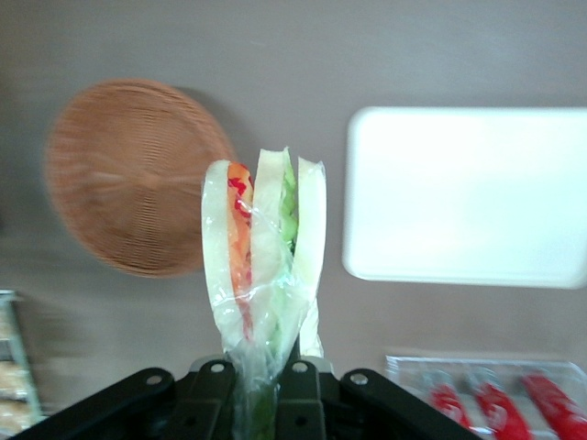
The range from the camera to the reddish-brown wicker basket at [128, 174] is 0.556 metres.
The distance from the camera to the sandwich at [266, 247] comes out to 0.138 metres.
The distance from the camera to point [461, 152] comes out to 0.509 metres.
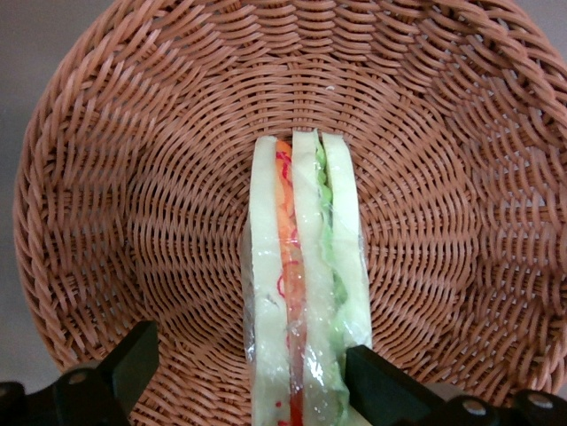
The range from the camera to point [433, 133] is 0.193 metres.
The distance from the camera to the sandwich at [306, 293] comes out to 0.152 metres.
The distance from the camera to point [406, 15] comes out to 0.152 metres.
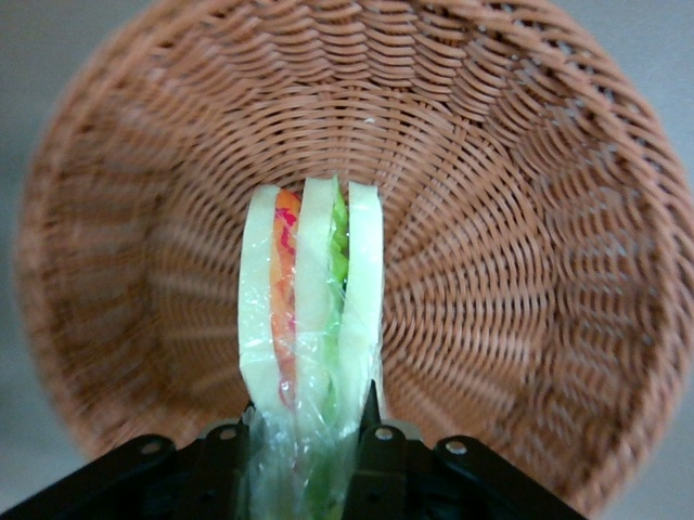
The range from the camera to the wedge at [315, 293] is 0.143 metres.
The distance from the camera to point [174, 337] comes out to 0.236 metres.
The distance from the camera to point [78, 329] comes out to 0.208 metres.
